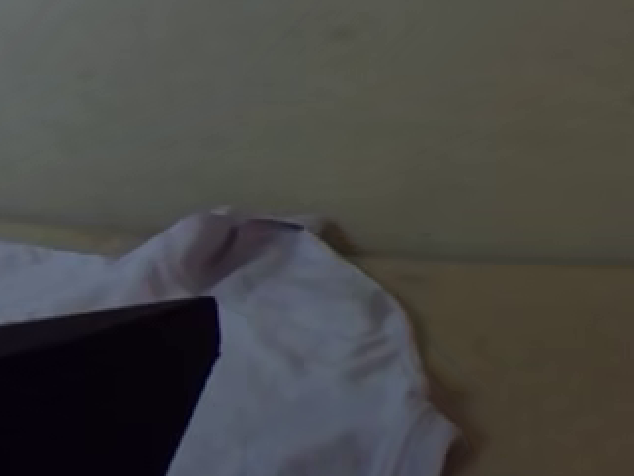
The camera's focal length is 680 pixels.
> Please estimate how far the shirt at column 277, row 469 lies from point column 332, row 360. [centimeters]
About 10.5 centimeters
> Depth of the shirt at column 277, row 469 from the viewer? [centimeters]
About 30.8 centimeters
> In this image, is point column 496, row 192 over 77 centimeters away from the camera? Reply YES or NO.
NO
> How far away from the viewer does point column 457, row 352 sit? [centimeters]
About 41.1 centimeters
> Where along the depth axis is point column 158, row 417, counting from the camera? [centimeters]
About 9.3 centimeters
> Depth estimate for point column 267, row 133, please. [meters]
About 0.584 meters
